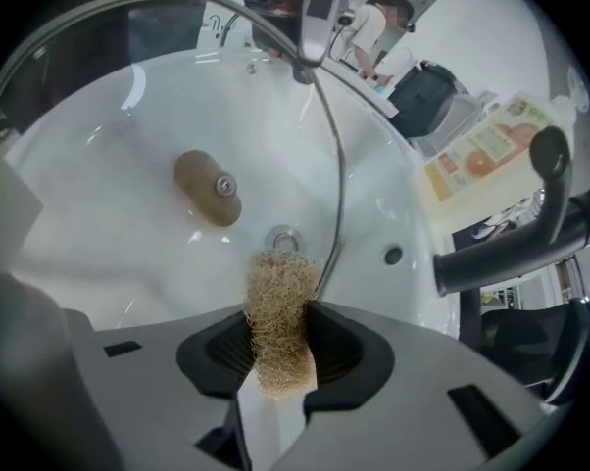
How far is pixel [339, 285] located from pixel [266, 181] (inches)? Format: JSON
Answer:
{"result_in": 6.6}
How far away does pixel [416, 287] sit from the point where this was shot (inches)? Format: JSON
Answer:
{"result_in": 3.9}
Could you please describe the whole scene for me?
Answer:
A gripper is holding a tan, fibrous scrubbing pad over a white basin, with a brown object with a small metal knob lying inside it. A dark faucet and a container with orange fruit on its label are on the right. A person in light clothing is partly visible in the background.
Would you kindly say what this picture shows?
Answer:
It shows a wide-angle view of a gripper holding a rough, tan scrubber above a white sink.
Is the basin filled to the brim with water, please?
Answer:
No, it isn't filled to the brim.
Along the viewing direction, how far away is the white sink at [407, 195] (inches)? Format: JSON
Answer:
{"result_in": 6.2}
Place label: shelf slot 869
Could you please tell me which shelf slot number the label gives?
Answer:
The label gives shelf slot 869.
